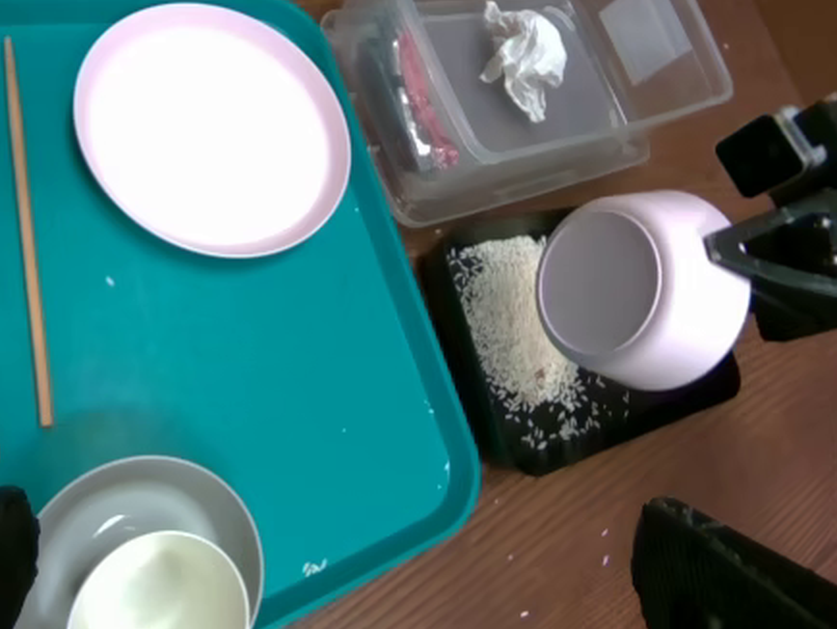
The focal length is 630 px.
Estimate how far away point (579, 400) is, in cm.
50.5
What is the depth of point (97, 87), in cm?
39.2
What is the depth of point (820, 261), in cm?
32.7
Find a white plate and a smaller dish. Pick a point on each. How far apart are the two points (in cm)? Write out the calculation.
White plate: pixel (209, 114), depth ≈ 43.0 cm
Smaller dish: pixel (162, 595), depth ≈ 30.2 cm
Gap across the image ≈ 27.0 cm
Depth gap = 43.0 − 30.2 = 12.8 cm
Straight-line distance = √(gap across the image² + depth gap²) = √(27.0² + 12.8²) = 29.9 cm
